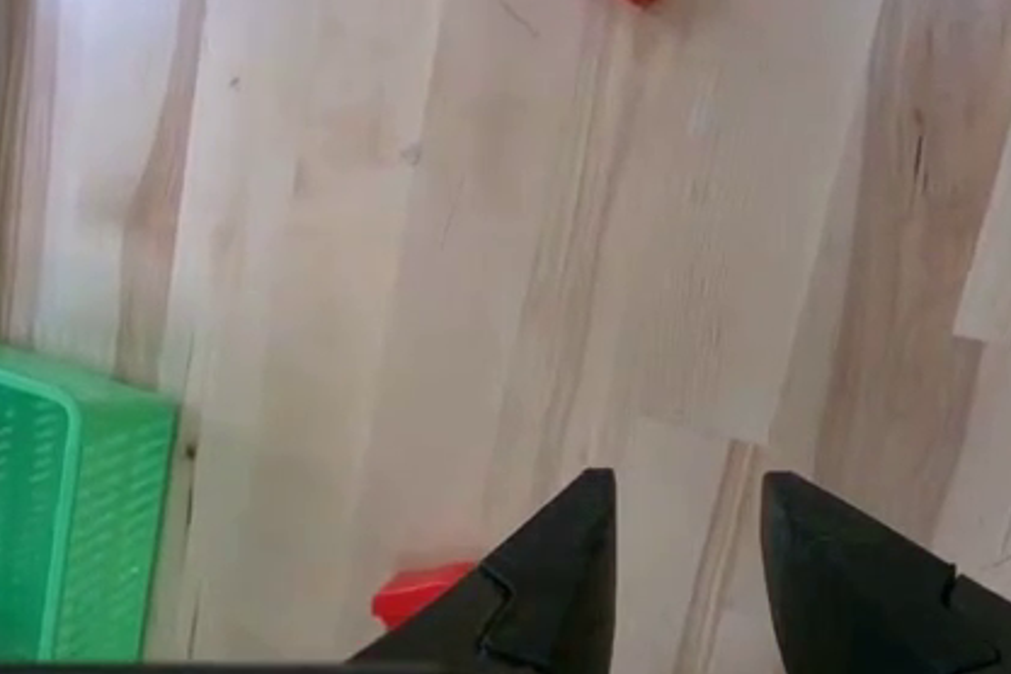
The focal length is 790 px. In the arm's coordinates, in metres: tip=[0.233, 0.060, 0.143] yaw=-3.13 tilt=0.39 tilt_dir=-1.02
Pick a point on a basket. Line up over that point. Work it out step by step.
Basket: pixel (1, 449)
Going straight down, the gripper lands at: (746, 438)
Offset right in the image ≈ -0.294 m
Offset up in the image ≈ -0.008 m
Image right, in the arm's axes = (cos(yaw), sin(yaw)) = (cos(-3.13), sin(-3.13)) = (-1.000, -0.012)
Image up, in the arm's axes = (-sin(yaw), cos(yaw)) = (0.012, -1.000)
Move = offset right × image right + offset up × image up = -0.294 × (-1.000, -0.012) + (-0.008) × (0.012, -1.000) = (0.294, 0.012) m
Target = tip + move = (0.233, 0.060) + (0.294, 0.012) = (0.527, 0.072) m
Length of the move = √(0.294² + 0.012²) = 0.294 m
Lined up to begin with (within 0.02 m)? 0.294 ≥ 0.02, so no
